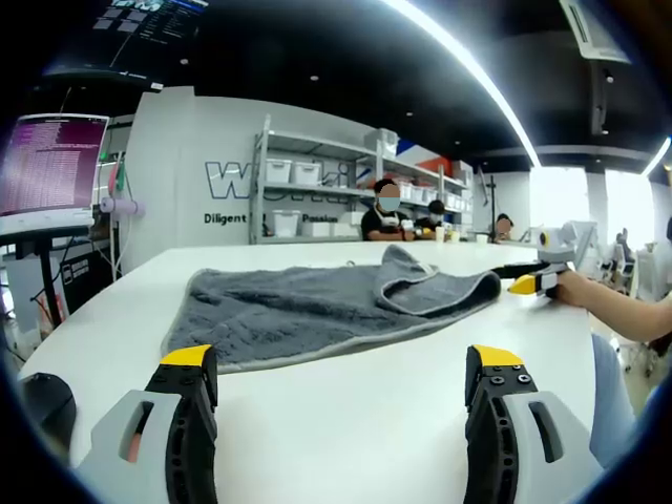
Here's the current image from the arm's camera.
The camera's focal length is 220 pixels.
Input: Which is the far one, point (209,235) or point (353,151)?
Output: Point (353,151).
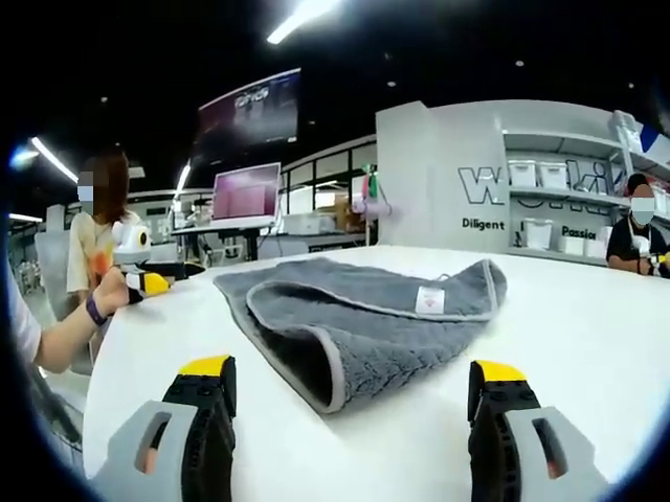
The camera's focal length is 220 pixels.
Input: Which is the far one, point (420,354) or point (205,329)?
Output: Point (205,329).
